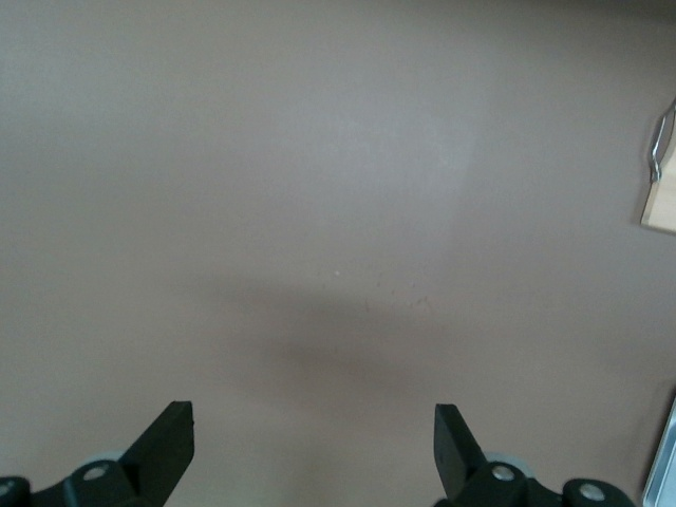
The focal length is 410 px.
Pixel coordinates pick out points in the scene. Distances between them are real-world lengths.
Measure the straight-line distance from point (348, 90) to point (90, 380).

~0.600 meters

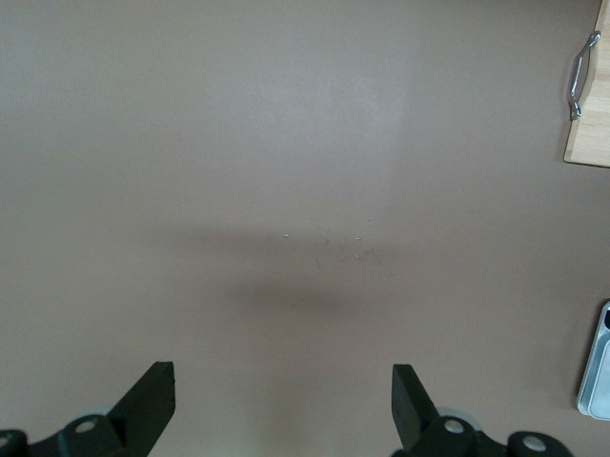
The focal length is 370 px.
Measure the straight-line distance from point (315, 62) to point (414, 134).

~0.176 meters

